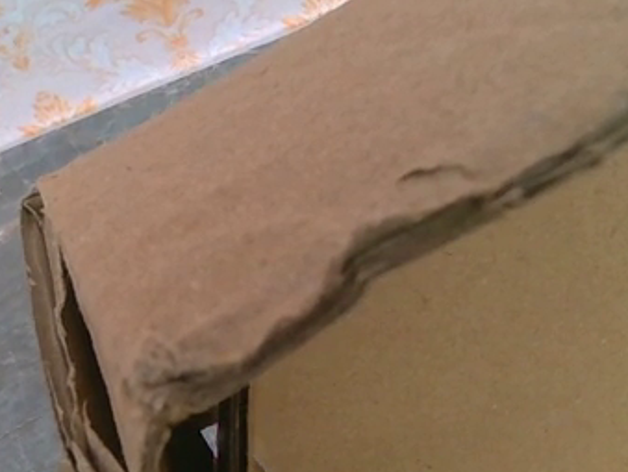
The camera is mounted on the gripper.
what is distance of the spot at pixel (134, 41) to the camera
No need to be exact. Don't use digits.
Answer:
thirty-five centimetres
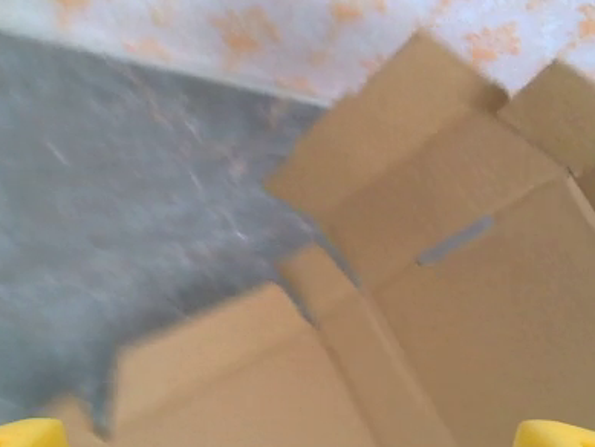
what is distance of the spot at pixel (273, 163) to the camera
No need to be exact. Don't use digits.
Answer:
fifty centimetres
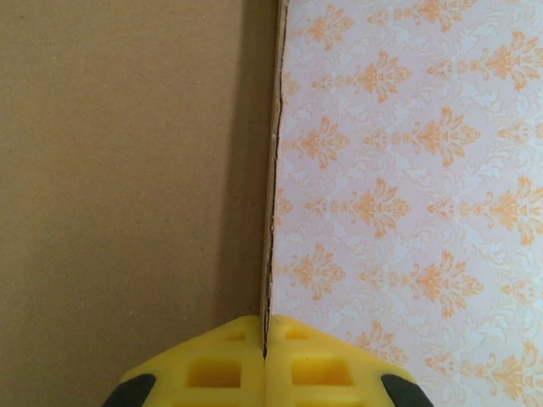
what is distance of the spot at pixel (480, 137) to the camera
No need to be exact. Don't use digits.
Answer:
thirty-five centimetres
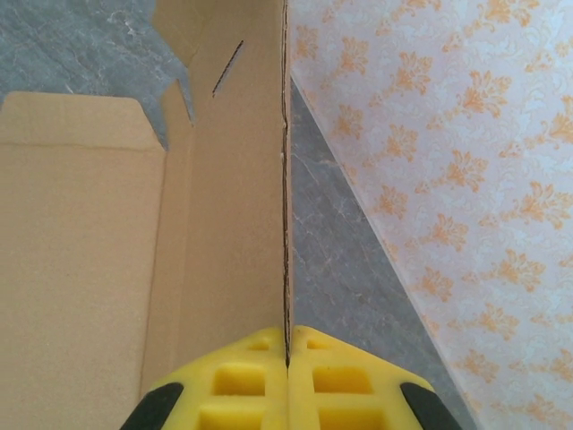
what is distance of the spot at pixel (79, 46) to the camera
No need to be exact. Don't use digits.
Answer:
forty centimetres
